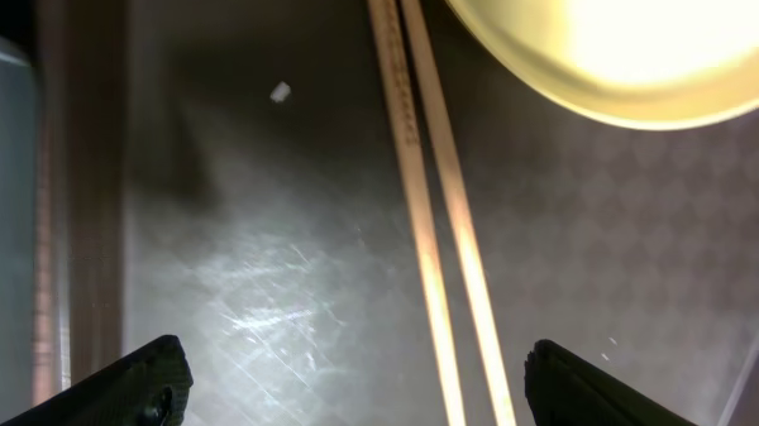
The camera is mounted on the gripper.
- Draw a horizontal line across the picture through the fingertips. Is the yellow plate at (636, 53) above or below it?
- above
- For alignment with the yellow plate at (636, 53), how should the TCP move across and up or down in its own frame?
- 9.8 cm right and 6.0 cm up
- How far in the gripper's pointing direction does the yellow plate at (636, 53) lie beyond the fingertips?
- 8.1 cm
